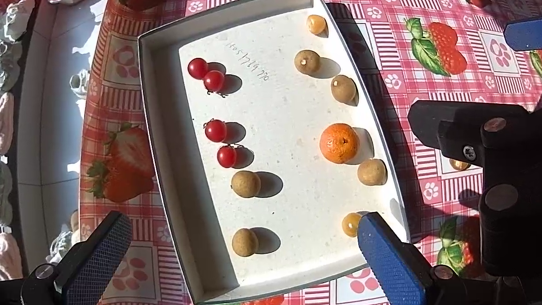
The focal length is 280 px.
Prompt: The small orange at (338, 140) — how wide is it in reality? Answer in a sentence.
Response: In reality, the small orange at (338, 140) is 1.4 in wide.

